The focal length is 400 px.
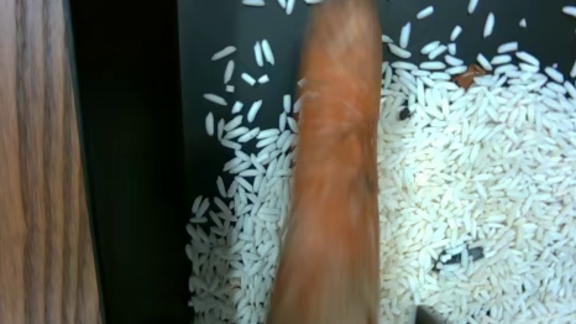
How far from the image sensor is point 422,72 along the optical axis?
0.122m

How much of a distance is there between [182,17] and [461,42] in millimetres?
82

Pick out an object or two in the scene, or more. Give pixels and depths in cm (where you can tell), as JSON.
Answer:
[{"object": "loose rice", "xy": [524, 209], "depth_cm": 13.0}, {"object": "blurred orange-brown stick", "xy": [330, 184]}]

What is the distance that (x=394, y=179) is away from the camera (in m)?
0.127

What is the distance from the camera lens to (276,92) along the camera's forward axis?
121 millimetres

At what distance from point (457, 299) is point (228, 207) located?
0.085m

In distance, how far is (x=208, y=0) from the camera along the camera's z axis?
11.6 centimetres

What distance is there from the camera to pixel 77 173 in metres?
0.126

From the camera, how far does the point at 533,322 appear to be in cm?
13.7

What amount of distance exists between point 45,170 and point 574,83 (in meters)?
0.167

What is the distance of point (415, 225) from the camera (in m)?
0.130

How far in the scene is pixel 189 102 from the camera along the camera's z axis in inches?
4.75

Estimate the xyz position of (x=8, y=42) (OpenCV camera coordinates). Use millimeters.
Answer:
(-80, -34, 118)

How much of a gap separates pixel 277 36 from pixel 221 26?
16 mm

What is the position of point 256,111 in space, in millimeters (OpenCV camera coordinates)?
(-9, -15, 122)
